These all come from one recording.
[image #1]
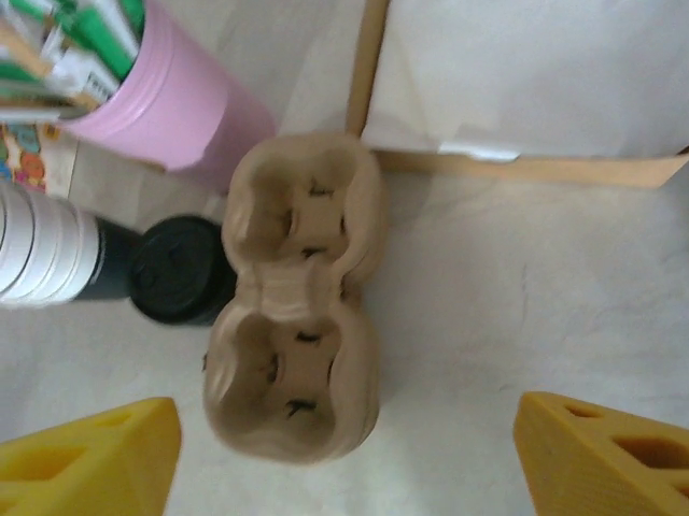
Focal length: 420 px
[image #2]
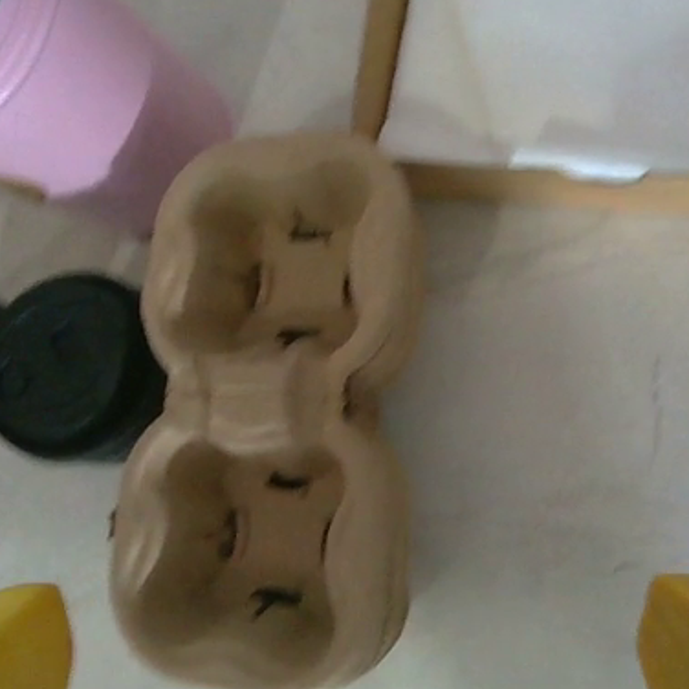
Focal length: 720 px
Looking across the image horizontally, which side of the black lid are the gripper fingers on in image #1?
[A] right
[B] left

A

